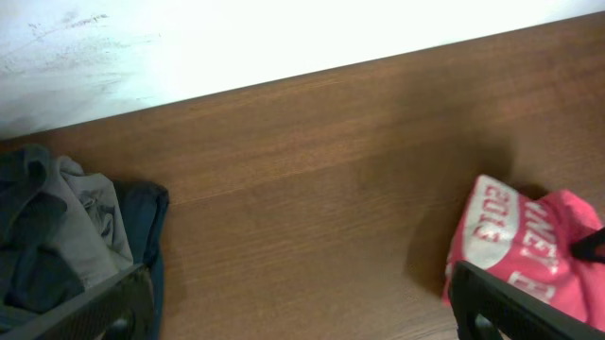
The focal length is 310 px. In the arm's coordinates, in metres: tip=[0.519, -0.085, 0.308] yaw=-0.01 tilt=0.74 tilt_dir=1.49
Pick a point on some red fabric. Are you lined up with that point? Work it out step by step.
Red fabric: pixel (517, 231)
Spot straight below the gripper: (286, 264)
Offset right in the picture ≈ 0.280 m
Offset up in the picture ≈ 0.040 m
Picture right, in the arm's axes = (cos(yaw), sin(yaw)) = (cos(-0.01), sin(-0.01)) = (1.000, -0.010)
Picture up, in the arm's axes = (-sin(yaw), cos(yaw)) = (0.010, 1.000)
Move = offset right * picture right + offset up * picture up = 0.280 * (1.000, -0.010) + 0.040 * (0.010, 1.000) = (0.280, 0.037) m
Goal = tip + move = (0.519, -0.085) + (0.280, 0.037) = (0.799, -0.048) m
Distance to move = sqrt(0.280^2 + 0.037^2) = 0.282 m
Lined up (within 0.02 m)? 0.282 >= 0.02, so no
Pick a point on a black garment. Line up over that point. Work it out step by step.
Black garment: pixel (144, 199)
Spot straight below the gripper: (286, 264)
Offset right in the picture ≈ -0.174 m
Offset up in the picture ≈ 0.073 m
Picture right, in the arm's axes = (cos(yaw), sin(yaw)) = (cos(-0.01), sin(-0.01)) = (1.000, -0.010)
Picture up, in the arm's axes = (-sin(yaw), cos(yaw)) = (0.010, 1.000)
Move = offset right * picture right + offset up * picture up = -0.174 * (1.000, -0.010) + 0.073 * (0.010, 1.000) = (-0.173, 0.075) m
Goal = tip + move = (0.519, -0.085) + (-0.173, 0.075) = (0.346, -0.010) m
Distance to move = sqrt((-0.173)^2 + 0.075^2) = 0.189 m
Lined up before the move (within 0.02 m)? 0.189 >= 0.02, so no
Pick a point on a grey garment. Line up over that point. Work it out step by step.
Grey garment: pixel (97, 259)
Spot straight below the gripper: (286, 264)
Offset right in the picture ≈ -0.191 m
Offset up in the picture ≈ 0.003 m
Picture right, in the arm's axes = (cos(yaw), sin(yaw)) = (cos(-0.01), sin(-0.01)) = (1.000, -0.010)
Picture up, in the arm's axes = (-sin(yaw), cos(yaw)) = (0.010, 1.000)
Move = offset right * picture right + offset up * picture up = -0.191 * (1.000, -0.010) + 0.003 * (0.010, 1.000) = (-0.191, 0.005) m
Goal = tip + move = (0.519, -0.085) + (-0.191, 0.005) = (0.328, -0.080) m
Distance to move = sqrt((-0.191)^2 + 0.005^2) = 0.191 m
Lined up before the move (within 0.02 m)? 0.191 >= 0.02, so no
